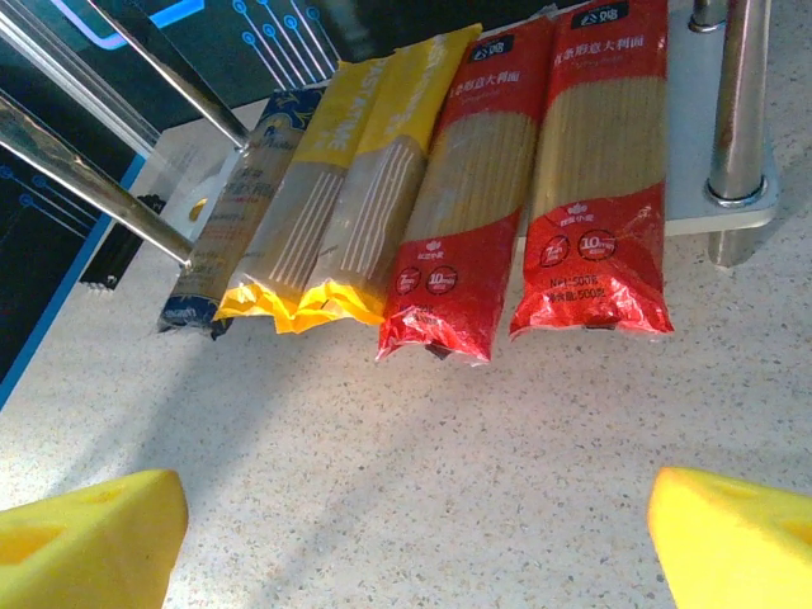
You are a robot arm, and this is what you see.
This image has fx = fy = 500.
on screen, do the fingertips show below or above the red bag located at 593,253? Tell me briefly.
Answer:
The fingertips appear below the red bag located at 593,253 in the camera image.
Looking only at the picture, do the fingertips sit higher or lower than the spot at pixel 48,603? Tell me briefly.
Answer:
In the picture, the fingertips appear higher than the spot at pixel 48,603.
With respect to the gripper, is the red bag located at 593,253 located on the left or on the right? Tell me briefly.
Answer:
It's right for the red bag located at 593,253.
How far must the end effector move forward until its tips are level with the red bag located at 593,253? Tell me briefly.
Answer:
The red bag located at 593,253 is 17.9 centimeters ahead.
